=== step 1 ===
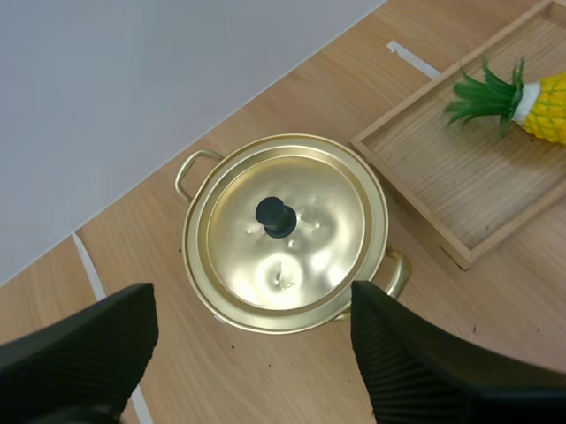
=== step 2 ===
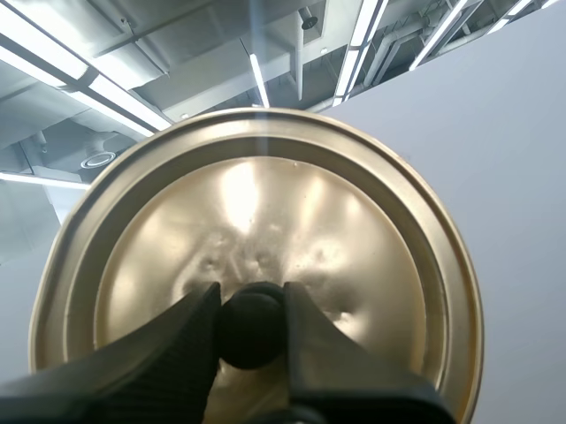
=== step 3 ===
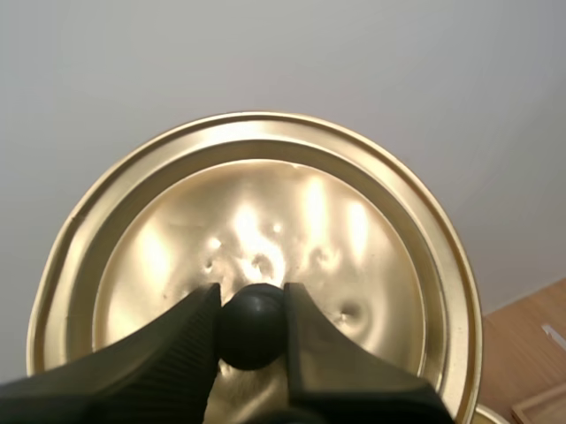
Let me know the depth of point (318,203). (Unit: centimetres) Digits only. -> 14.5
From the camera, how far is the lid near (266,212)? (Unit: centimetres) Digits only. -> 14.5
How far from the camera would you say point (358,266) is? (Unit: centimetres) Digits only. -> 14.0
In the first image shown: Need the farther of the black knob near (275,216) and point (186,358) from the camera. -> point (186,358)
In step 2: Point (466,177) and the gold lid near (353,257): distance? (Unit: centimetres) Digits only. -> 27.7
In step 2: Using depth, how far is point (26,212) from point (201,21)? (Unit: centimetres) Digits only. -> 214.7
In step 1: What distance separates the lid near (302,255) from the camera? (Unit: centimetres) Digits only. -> 26.3
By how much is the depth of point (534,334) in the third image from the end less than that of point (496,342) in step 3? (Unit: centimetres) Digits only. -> 30.0
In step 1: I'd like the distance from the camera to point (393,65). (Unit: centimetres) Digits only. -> 39.8
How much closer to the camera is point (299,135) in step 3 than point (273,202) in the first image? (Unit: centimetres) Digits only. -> 11.3
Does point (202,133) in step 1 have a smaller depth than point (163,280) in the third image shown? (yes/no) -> no
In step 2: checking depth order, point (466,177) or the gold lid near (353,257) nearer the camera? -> gold lid near (353,257)
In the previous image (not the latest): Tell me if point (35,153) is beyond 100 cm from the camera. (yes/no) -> yes
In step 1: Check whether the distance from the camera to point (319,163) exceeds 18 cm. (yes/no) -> yes
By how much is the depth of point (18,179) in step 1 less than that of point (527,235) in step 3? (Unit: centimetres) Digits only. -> 18.4
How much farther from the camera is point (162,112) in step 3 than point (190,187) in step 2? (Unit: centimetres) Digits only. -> 18.8
